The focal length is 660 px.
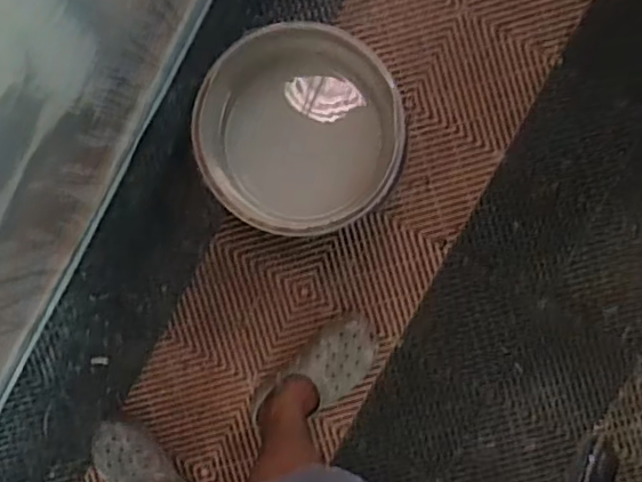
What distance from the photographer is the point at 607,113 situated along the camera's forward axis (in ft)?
3.890

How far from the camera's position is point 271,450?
3.614 feet

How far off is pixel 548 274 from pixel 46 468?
1.036 meters

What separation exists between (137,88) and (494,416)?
873 millimetres

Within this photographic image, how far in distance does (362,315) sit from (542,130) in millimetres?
529

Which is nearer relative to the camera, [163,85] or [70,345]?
[163,85]

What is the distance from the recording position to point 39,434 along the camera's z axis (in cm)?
129.0

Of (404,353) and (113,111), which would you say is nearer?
(113,111)

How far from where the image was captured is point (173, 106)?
123.5 cm

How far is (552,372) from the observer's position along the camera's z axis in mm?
1212

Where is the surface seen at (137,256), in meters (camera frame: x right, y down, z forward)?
(-0.356, 0.030, 1.278)

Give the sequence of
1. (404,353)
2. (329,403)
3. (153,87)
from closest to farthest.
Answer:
(153,87) < (329,403) < (404,353)

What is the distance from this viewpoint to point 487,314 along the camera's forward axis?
1.253m

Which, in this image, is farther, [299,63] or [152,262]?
[152,262]

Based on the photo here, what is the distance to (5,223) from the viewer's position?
0.666m

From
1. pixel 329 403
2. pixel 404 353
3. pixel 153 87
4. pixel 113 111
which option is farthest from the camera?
pixel 404 353

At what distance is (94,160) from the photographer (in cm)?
82.5

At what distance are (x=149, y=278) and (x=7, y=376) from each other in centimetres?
37.4

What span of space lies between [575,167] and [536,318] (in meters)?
0.286

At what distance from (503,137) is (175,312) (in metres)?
0.706

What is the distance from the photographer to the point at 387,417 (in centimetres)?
136.8

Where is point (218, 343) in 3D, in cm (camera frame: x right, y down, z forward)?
(-19.9, 19.9, 127.9)

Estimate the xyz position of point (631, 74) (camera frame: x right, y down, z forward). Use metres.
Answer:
(0.556, -0.298, 1.174)
